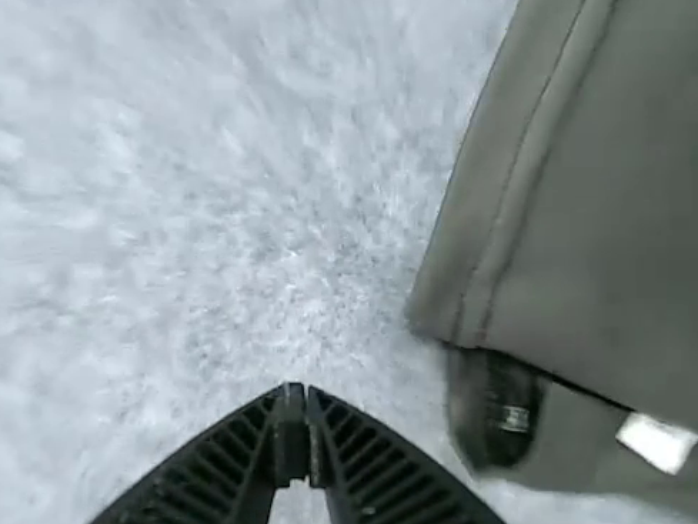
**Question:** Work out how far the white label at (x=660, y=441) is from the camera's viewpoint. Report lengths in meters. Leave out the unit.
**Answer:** 0.172

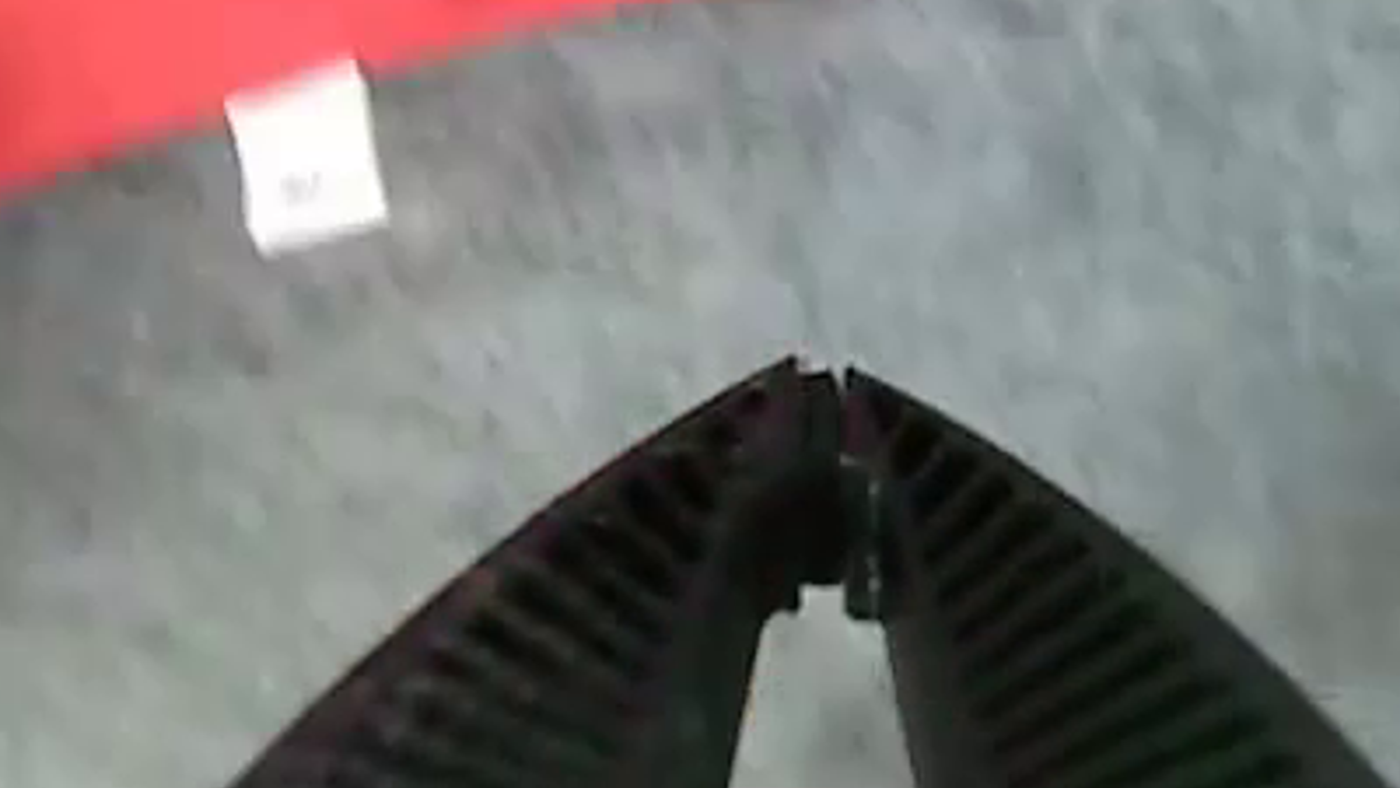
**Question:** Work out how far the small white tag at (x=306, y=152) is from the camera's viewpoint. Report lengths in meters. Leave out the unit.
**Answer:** 0.192

